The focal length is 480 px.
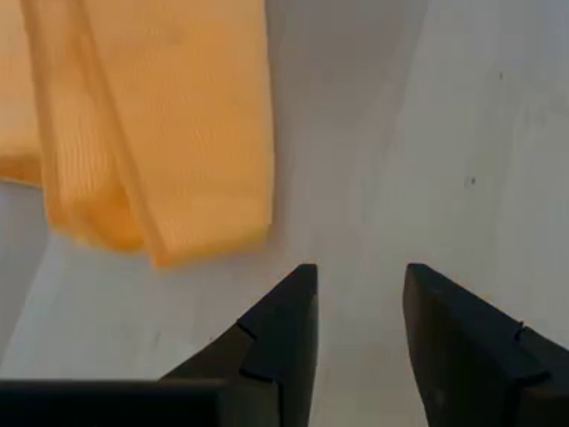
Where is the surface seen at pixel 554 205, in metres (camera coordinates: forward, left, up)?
(0.178, -0.104, 0.003)

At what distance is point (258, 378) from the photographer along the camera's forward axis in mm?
60

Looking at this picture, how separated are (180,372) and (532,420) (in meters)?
0.043

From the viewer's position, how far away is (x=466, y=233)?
18.4 cm

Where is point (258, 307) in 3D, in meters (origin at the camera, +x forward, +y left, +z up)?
(0.082, 0.004, -0.016)

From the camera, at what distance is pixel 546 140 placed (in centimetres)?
18.4

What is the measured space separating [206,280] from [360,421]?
8.3 cm

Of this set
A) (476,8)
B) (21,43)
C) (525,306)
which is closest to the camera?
(525,306)

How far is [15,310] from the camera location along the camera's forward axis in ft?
0.729

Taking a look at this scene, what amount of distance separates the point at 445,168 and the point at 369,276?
0.054 m

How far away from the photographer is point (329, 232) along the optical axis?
0.196 metres

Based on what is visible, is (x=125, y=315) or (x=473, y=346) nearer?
(x=473, y=346)

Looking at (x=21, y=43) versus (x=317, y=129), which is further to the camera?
(x=21, y=43)

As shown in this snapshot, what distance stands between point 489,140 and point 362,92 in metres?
0.057

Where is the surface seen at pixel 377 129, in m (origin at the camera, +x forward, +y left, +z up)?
(0.201, -0.039, 0.035)

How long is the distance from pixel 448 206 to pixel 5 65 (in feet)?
0.718

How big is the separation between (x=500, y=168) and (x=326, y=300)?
0.087 m

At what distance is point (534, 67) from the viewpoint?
0.628ft

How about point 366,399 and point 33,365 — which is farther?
point 33,365

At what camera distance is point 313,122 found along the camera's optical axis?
0.209 meters

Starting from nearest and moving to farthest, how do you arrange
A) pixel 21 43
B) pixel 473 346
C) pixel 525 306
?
pixel 473 346, pixel 525 306, pixel 21 43

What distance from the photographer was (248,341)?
0.070 metres

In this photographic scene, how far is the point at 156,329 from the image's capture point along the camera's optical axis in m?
0.205
